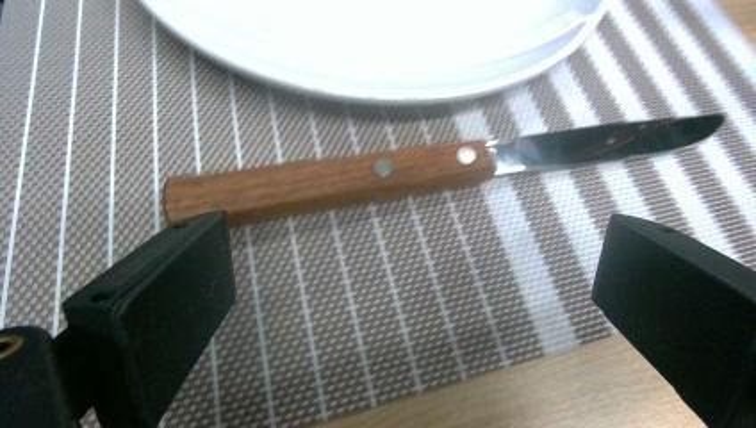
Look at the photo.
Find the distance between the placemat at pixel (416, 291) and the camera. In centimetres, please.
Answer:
About 11.2 cm from the camera.
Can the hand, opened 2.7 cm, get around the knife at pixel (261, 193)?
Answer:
yes
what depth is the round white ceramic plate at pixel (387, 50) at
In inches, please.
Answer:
Around 5.8 in.
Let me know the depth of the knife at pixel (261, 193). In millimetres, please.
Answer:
Its depth is about 107 mm.
